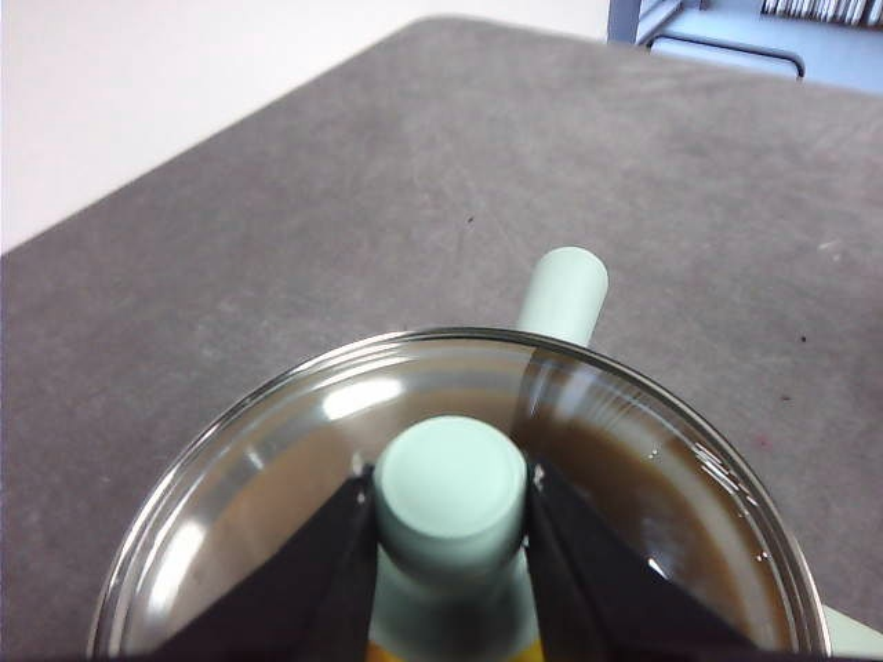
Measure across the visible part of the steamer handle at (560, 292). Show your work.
Physical span ≈ 3.1 cm
Opposite edges: (530, 282), (602, 306)
Apparent span = √((602 − 530)² + (306 − 282)²) = 76 px
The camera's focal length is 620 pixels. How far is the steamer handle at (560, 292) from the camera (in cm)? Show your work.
Depth = focal length × physical span / apparent span = 620 × 3.1 / 76 = 25.3 cm
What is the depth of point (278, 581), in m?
0.08
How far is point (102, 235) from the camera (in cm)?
49.3
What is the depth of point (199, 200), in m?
0.52
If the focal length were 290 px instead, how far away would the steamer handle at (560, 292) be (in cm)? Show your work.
Depth = focal length × physical span / apparent span = 290 × 3.1 / 76 = 11.8 cm
